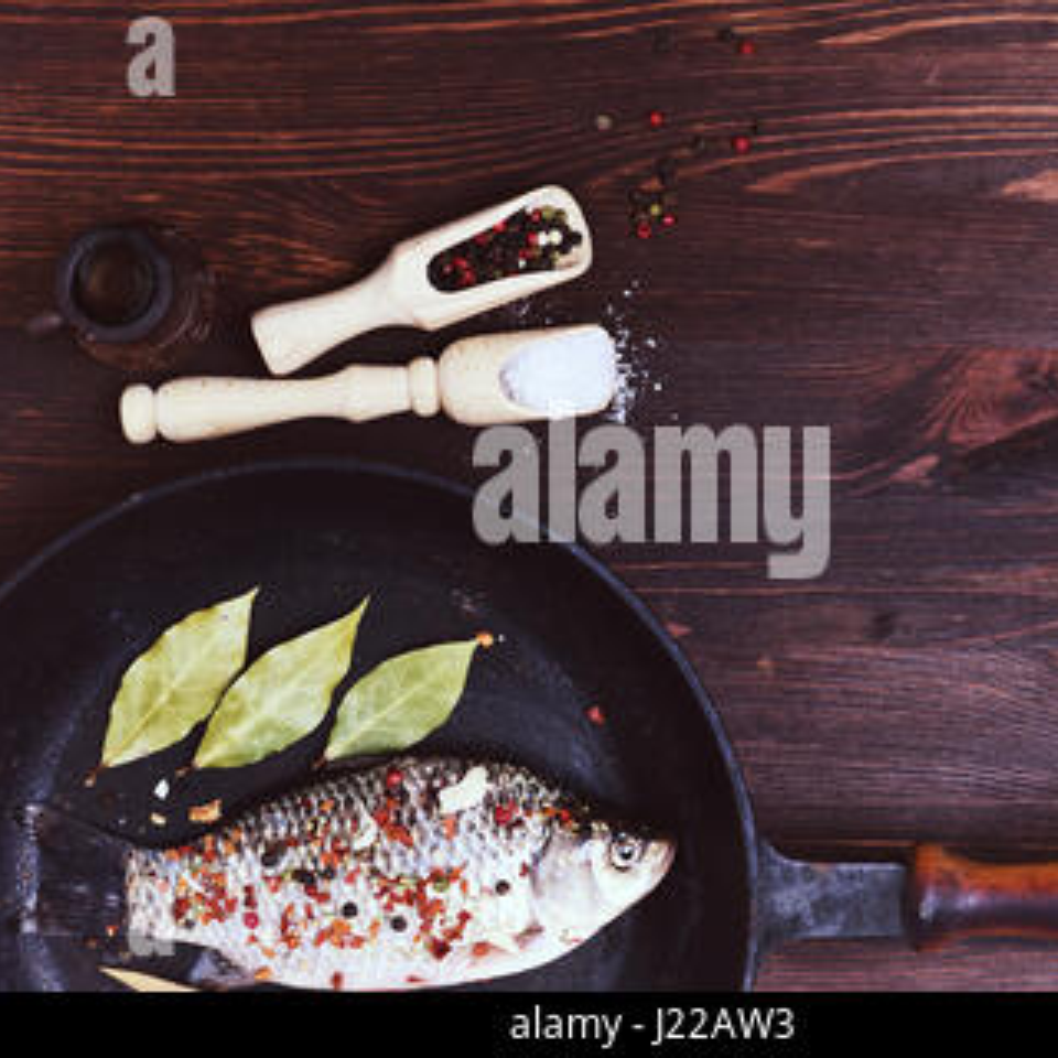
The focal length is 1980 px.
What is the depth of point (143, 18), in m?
0.627
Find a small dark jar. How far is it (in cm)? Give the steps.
Pixel: (137, 295)
Edges: (61, 266), (209, 325)
Size in pixels = √((209 − 61)² + (325 − 266)²) = 159 px
True size ≈ 4.8 cm
Depth = focal length × true size / size in pixels = 1980 × 4.8 / 159 = 59.8 cm
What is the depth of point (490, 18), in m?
0.630
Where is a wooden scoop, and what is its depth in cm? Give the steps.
Pixel: (371, 391)
Edges: (123, 418), (613, 362)
Size in pixels = √((613 − 123)² + (418 − 362)²) = 493 px
True size ≈ 15.1 cm
Depth = focal length × true size / size in pixels = 1980 × 15.1 / 493 = 60.6 cm
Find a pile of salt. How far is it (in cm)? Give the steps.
Pixel: (563, 371)
Edges: (504, 385), (616, 362)
Size in pixels = √((616 − 504)² + (385 − 362)²) = 114 px
True size ≈ 3.5 cm
Depth = focal length × true size / size in pixels = 1980 × 3.5 / 114 = 60.8 cm
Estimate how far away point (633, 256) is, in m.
0.627
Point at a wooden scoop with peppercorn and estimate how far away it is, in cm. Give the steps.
Pixel: (438, 279)
Edges: (259, 345), (583, 223)
Size in pixels = √((583 − 259)² + (345 − 223)²) = 346 px
True size ≈ 10.7 cm
Depth = focal length × true size / size in pixels = 1980 × 10.7 / 346 = 61.2 cm
